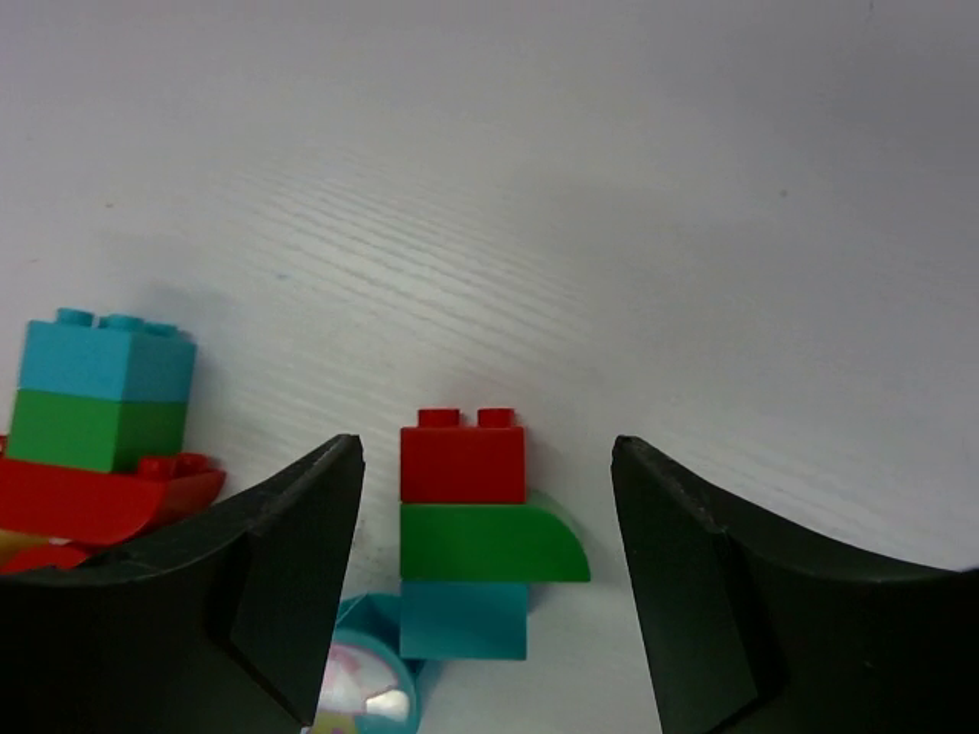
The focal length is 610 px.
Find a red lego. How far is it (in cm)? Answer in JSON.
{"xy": [456, 462], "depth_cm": 15.2}
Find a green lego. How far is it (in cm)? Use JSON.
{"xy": [94, 435], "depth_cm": 16.1}
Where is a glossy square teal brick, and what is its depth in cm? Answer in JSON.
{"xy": [110, 358], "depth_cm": 16.2}
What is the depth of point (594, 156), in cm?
18.5
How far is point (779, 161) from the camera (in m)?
0.180
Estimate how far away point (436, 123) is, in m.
0.191
